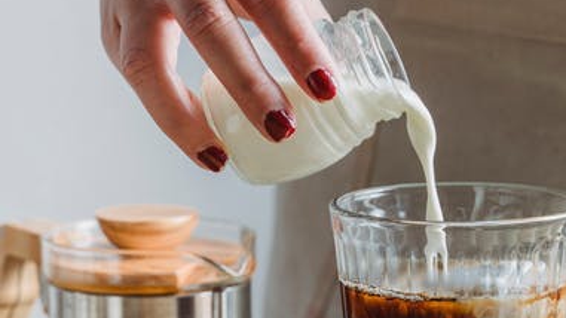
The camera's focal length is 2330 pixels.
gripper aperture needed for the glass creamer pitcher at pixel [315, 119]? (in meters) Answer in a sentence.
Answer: For the glass creamer pitcher at pixel [315, 119], the width is 0.051 m.
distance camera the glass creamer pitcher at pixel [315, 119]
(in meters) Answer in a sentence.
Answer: The photo places the glass creamer pitcher at pixel [315, 119] at a depth of 0.790 m.
